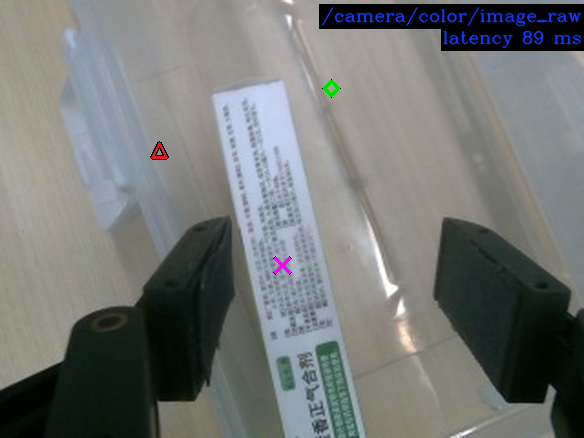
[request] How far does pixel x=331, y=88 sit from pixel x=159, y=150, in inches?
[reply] ~4.4 inches
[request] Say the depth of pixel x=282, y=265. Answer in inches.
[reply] ~5.6 inches
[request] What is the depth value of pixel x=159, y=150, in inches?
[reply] ~9.5 inches
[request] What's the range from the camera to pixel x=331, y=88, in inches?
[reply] ~9.8 inches
